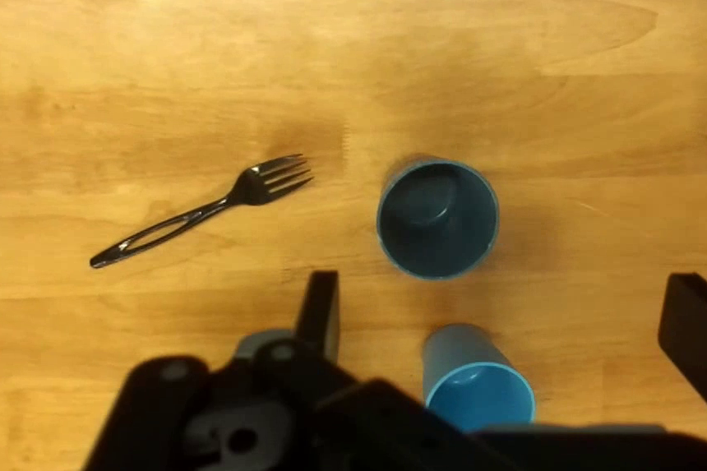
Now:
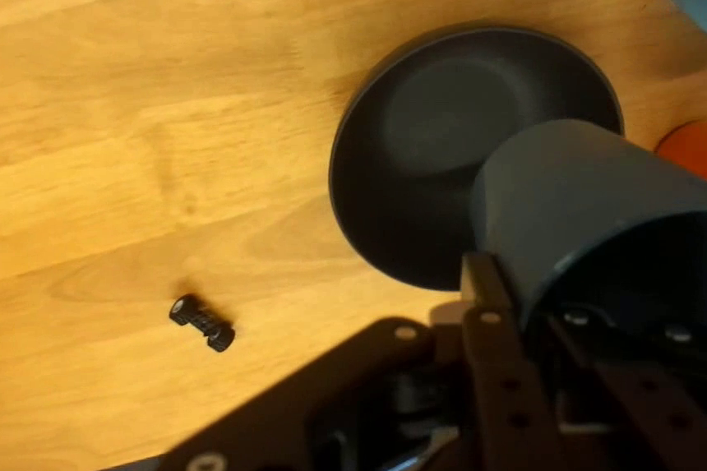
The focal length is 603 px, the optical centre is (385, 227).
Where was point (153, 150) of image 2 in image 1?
[10, 406]
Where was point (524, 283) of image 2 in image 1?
on the gripper
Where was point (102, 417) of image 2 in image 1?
out of view
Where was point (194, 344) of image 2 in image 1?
out of view
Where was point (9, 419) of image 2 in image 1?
out of view
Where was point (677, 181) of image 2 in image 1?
moved
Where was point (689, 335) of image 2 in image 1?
on the gripper
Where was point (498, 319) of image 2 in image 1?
on the gripper
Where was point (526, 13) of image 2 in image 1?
hidden
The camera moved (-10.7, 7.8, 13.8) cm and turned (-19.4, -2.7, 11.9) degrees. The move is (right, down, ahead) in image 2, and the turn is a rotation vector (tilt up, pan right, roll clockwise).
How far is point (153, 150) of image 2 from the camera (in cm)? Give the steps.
Match in image 1: (10, 406)
Lens distortion: small
With the camera's turn undone = (10, 406) rotated by (19.4, 2.7, -11.9) degrees = (89, 260)
Shift in y = 260 - 150 = 110 px
Pixels from centre = 260 - 227 = 33 px
Depth = (focal length * move down - pixels from centre * move ahead) / shift = (603 * 7.8 - 33 * 13.8) / 110 = (4703.4 - 455.4) / 110 = 4248 / 110 = 38.6 cm
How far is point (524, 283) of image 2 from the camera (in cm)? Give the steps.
Match in image 1: it moves with the camera, so can't triangulate
Estimated depth ~ 14.2 cm
